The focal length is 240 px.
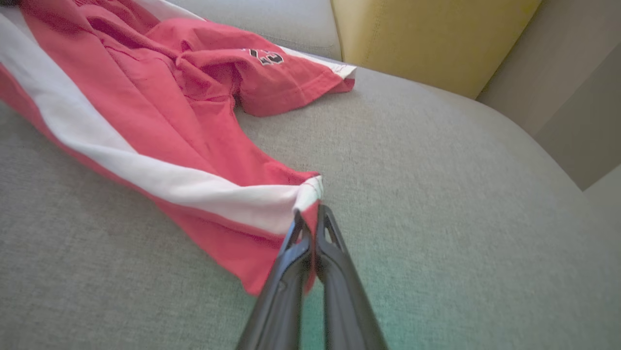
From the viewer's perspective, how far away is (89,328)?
0.337ft

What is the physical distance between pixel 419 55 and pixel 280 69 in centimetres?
39.4

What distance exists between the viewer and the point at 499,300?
15.4 centimetres

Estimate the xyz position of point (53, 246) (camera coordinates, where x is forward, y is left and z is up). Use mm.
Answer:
(117, 133, -27)

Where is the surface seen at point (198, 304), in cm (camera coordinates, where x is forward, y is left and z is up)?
(11.8, 5.6, -5.5)

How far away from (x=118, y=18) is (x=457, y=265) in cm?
33.7

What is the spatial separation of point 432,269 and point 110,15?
1.059 feet

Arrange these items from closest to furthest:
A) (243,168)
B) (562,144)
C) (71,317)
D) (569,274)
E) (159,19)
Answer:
(71,317) → (243,168) → (569,274) → (159,19) → (562,144)

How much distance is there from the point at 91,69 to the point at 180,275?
0.16m

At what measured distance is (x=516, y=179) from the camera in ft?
0.84

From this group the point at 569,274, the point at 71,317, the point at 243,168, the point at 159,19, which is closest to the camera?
the point at 71,317

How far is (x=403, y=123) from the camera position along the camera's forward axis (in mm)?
276

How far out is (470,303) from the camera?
0.485 ft

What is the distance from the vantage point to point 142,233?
0.427 feet

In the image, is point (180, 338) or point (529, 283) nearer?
point (180, 338)

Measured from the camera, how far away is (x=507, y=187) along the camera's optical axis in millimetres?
242

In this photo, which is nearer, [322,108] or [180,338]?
[180,338]

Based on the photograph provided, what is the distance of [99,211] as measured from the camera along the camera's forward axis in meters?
0.13

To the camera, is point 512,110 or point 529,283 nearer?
point 529,283

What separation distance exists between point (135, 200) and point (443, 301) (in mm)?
196

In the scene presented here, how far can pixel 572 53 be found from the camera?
36.0 cm

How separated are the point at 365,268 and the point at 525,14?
586 mm

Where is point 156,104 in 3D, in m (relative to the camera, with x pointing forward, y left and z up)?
(0.164, 0.107, 0.062)
